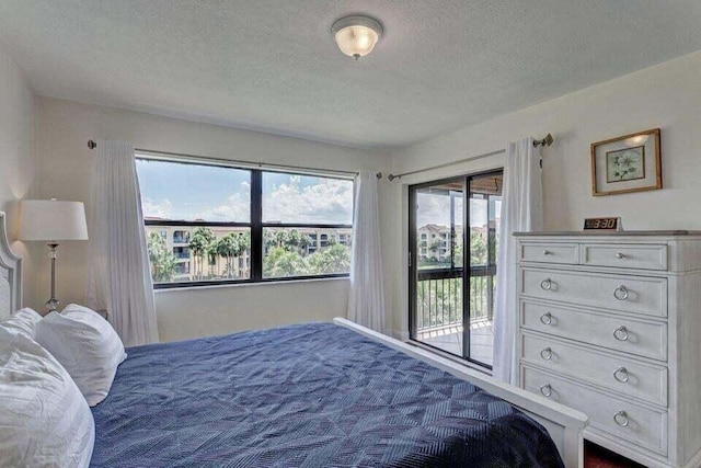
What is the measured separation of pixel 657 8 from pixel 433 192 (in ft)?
8.38

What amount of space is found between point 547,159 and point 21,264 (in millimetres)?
3794

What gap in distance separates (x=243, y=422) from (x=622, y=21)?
255cm

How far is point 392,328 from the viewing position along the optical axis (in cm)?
448

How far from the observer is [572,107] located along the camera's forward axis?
8.76ft

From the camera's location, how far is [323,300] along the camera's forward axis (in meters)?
4.04

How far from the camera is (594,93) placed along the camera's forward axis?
2.54 meters

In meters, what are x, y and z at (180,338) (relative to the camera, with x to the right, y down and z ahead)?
(-1.57, 0.96, 3.28)

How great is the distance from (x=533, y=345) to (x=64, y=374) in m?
2.52

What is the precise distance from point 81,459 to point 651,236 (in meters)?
2.53

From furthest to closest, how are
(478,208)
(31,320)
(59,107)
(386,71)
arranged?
(478,208)
(59,107)
(386,71)
(31,320)

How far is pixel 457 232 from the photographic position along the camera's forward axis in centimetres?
384

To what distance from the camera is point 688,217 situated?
2.12 meters

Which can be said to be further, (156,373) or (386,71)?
(386,71)

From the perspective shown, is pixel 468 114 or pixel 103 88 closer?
pixel 103 88

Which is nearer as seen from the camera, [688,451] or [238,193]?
[688,451]

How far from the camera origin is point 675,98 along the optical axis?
7.11 ft

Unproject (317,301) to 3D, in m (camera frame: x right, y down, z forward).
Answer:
(-0.38, 0.76, 4.00)

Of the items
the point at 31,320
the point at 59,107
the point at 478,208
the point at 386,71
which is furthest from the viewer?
the point at 478,208

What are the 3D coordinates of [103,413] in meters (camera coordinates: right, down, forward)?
(-0.95, 0.69, 1.36)

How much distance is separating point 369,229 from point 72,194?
2.82 meters

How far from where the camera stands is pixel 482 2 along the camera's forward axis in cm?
166

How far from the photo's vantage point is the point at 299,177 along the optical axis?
3971 millimetres
